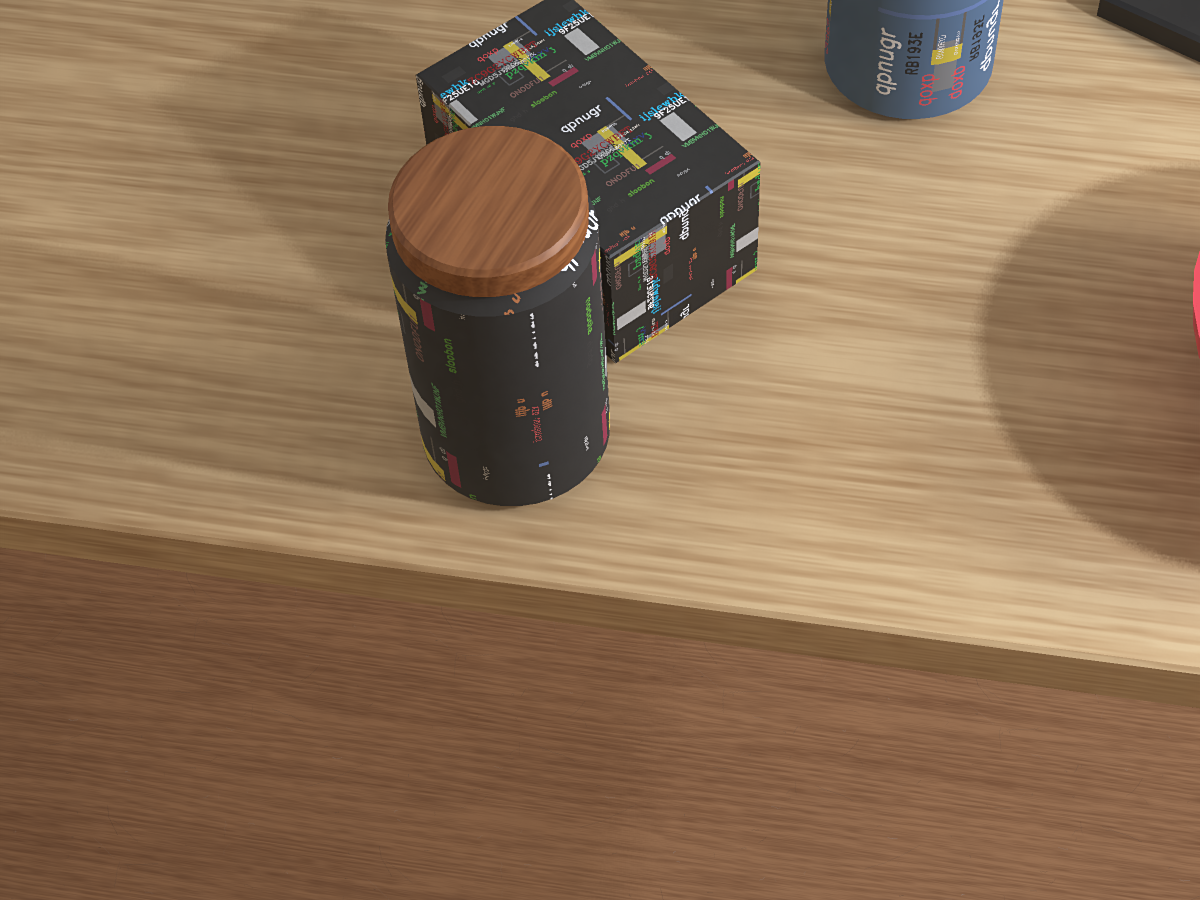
The jar at column 501, row 313 lies at a distance from the point at column 406, row 728 of about 40.5 inches.
The box at column 625, row 154 lies at a distance from the point at column 1067, row 781 of about 38.2 inches.
The point at column 450, row 68 lies at a distance from the point at column 591, row 481 of about 7.4 inches.
The point at column 504, row 631 lies at a distance from the point at column 556, row 157 of about 41.4 inches.
